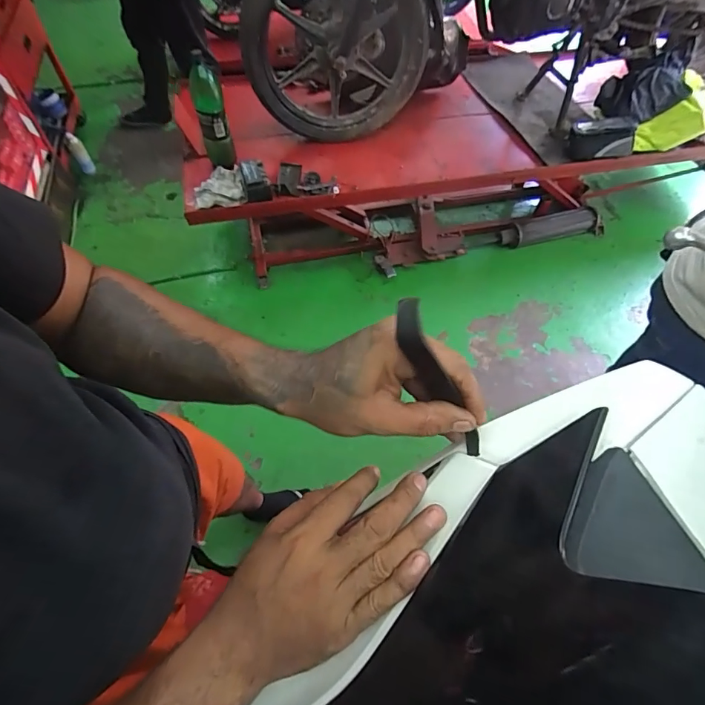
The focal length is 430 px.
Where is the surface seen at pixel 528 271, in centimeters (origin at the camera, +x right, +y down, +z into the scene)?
(73.7, -33.8, 180.5)

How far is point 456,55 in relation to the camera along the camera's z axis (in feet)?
5.025

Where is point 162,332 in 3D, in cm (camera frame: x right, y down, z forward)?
(-15.2, -1.6, 34.5)

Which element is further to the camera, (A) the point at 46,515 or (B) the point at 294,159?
(B) the point at 294,159

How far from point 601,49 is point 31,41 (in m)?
2.181

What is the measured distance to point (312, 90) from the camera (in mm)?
1609

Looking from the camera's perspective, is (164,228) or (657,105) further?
(164,228)

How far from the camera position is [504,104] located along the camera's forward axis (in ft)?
5.327

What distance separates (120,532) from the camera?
0.997ft

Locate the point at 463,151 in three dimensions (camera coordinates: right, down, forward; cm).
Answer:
(41.6, -75.6, 161.4)

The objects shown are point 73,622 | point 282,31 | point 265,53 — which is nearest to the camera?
point 73,622

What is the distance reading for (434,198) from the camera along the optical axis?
195.7 cm

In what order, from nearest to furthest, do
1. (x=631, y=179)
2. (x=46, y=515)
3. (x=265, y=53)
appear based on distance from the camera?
1. (x=46, y=515)
2. (x=265, y=53)
3. (x=631, y=179)

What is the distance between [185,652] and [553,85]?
2.157 metres

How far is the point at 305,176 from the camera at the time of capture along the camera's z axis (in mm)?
1344

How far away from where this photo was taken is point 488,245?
1864mm

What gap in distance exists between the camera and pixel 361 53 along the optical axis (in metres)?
1.290

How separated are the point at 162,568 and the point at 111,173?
231.9 cm

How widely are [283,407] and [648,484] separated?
0.237 m

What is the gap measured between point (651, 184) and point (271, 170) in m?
1.660

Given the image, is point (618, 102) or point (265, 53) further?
point (618, 102)

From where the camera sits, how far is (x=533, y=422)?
294 mm

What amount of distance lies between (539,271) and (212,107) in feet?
4.522
